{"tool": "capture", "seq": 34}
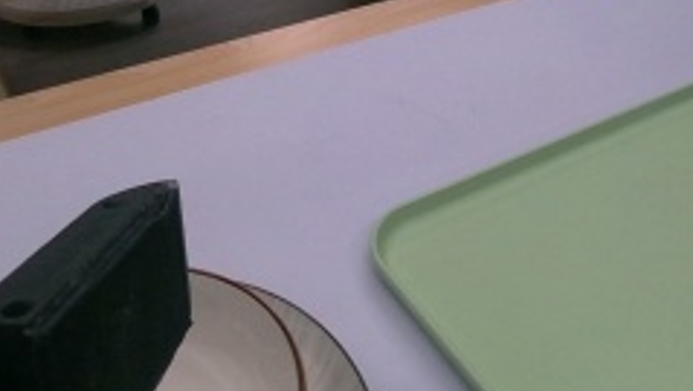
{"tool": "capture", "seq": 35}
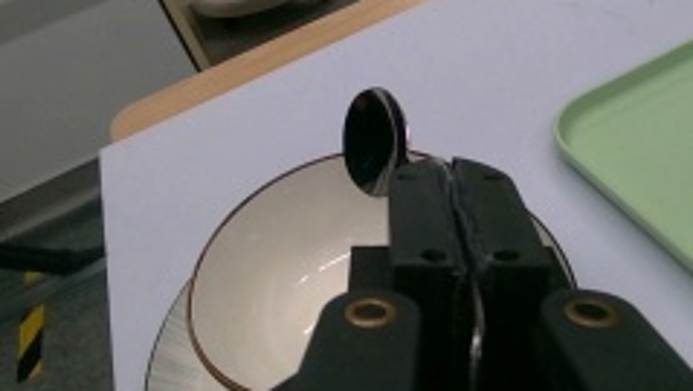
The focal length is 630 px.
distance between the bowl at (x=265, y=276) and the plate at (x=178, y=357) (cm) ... 5.3
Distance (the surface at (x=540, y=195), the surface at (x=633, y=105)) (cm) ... 8.2
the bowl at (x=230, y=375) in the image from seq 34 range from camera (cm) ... 22.7
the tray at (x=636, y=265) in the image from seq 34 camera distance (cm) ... 31.5
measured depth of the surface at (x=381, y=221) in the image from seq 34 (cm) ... 32.9
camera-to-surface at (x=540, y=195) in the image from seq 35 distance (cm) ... 31.4
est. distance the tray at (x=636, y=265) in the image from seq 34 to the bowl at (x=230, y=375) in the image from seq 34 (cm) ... 21.1
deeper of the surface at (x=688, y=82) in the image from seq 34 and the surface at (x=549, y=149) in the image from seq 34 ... surface at (x=688, y=82) in the image from seq 34
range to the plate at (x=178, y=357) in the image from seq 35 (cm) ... 27.3
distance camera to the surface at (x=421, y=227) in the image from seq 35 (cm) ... 9.2
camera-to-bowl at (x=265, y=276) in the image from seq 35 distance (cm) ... 26.2
